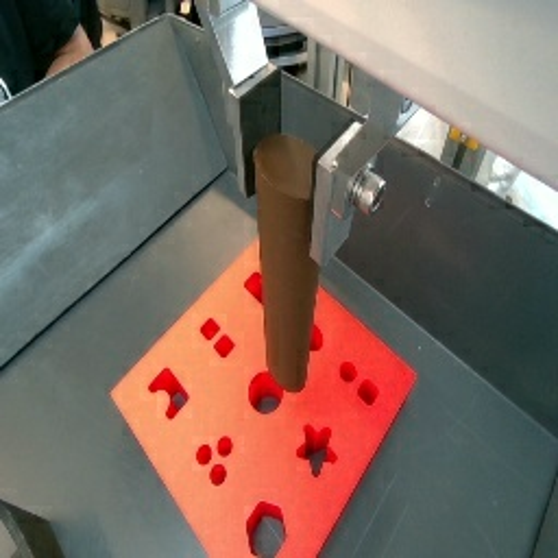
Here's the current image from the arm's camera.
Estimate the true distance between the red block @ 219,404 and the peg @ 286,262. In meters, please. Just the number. 0.225
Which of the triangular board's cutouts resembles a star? The board is four-sided rather than triangular, and its star-like cutout is to the lower right of its centre.
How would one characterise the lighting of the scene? Bright and fairly even.
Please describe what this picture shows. A metal gripper holds a brown cylindrical rod above a red board with variously shaped cutouts, which lies in a grey bin.
